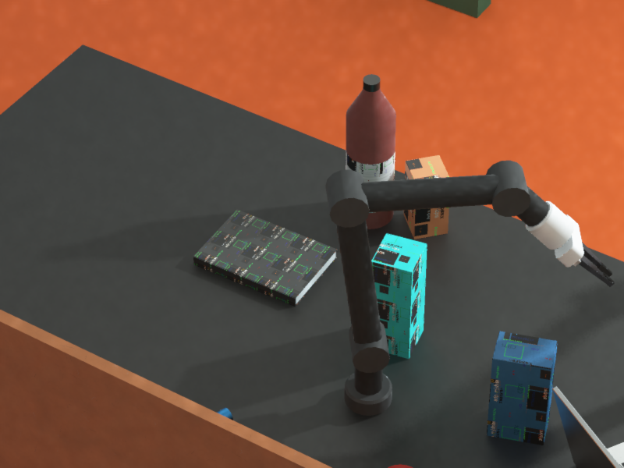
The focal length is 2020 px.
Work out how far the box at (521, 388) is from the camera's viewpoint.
Around 10.5 ft.
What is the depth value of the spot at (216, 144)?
Around 12.6 ft.
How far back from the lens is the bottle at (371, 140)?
Around 11.6 ft.
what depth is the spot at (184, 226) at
Around 12.1 ft.
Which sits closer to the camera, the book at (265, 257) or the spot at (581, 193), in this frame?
The book at (265, 257).
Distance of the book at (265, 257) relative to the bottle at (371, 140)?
Around 0.9 ft.
